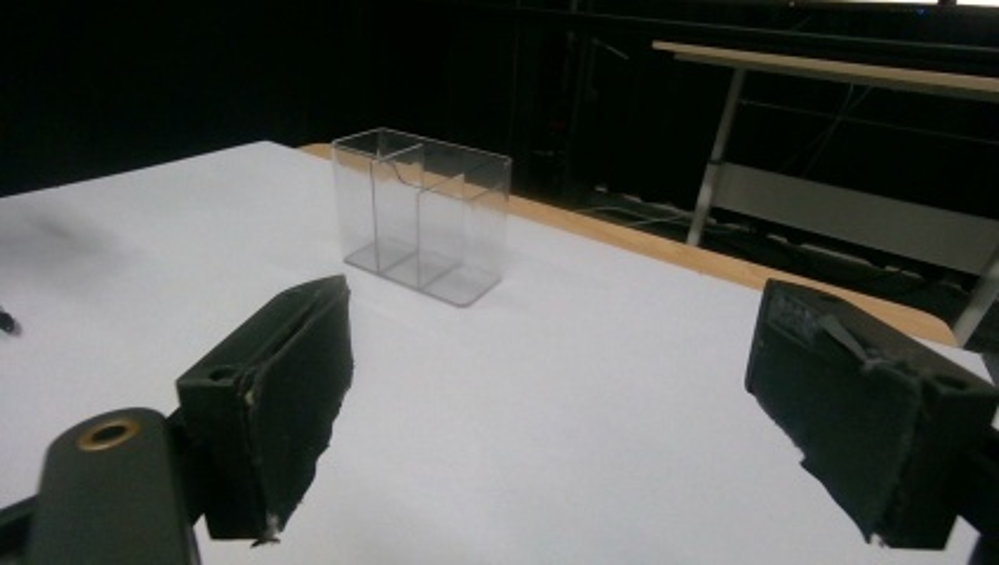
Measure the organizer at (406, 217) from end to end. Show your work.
True span ≈ 13.1 cm
Edge pixels: (339, 211), (502, 223)
Span in the image = √((502 − 339)² + (223 − 211)²) = 163 px
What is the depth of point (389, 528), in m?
0.225
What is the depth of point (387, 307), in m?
0.376
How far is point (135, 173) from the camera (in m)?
0.575
